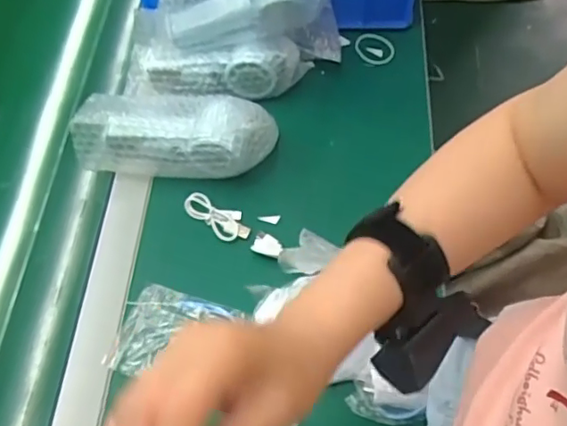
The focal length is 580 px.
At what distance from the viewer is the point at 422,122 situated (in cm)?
67.9

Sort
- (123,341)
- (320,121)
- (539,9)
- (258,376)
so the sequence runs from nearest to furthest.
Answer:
(258,376) → (123,341) → (320,121) → (539,9)

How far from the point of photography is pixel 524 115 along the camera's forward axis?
326 millimetres

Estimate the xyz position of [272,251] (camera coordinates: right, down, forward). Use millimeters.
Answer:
(-11, 37, 558)

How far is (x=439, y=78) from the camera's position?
1.661 metres

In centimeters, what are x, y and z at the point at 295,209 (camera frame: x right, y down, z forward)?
(1.2, -0.4, 60.1)

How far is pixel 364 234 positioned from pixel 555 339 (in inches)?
4.31

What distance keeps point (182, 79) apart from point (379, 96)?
0.744ft

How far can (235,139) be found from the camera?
1.822ft

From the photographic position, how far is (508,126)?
1.126 ft

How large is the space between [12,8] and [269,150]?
969mm

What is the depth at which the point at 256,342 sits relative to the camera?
0.244m

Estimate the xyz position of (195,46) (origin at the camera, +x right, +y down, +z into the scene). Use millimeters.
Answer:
(-96, -181, 637)

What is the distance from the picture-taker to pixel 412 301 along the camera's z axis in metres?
0.318

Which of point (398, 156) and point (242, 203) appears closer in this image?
point (242, 203)

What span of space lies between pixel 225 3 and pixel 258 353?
45.5 cm

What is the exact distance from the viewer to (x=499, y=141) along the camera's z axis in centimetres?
34.7

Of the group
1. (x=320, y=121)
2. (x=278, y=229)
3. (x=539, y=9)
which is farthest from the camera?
(x=539, y=9)

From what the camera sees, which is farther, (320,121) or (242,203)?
(320,121)

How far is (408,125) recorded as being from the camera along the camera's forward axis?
67.5 centimetres

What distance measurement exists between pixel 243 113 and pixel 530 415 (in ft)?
1.219

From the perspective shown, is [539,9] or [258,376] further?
[539,9]

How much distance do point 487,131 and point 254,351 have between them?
0.677ft
